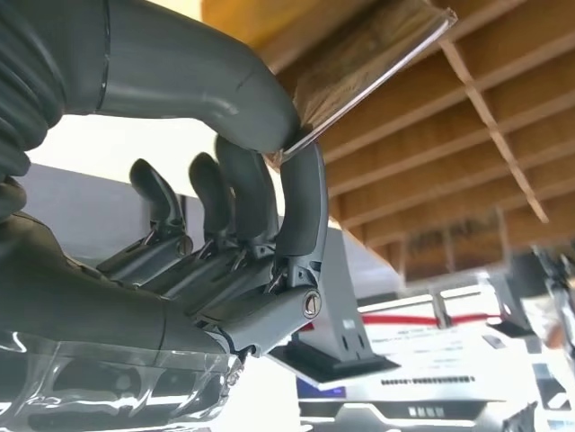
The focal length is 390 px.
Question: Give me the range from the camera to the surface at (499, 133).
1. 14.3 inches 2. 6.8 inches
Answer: 2

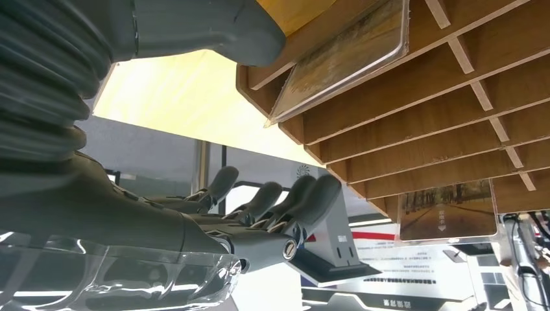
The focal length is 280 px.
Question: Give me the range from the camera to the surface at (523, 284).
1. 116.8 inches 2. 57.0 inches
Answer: 2

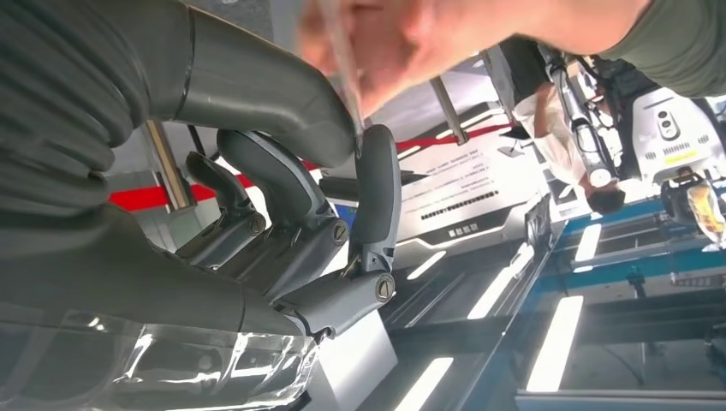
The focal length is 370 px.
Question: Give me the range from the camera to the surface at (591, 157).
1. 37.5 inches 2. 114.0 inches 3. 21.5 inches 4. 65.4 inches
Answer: 4

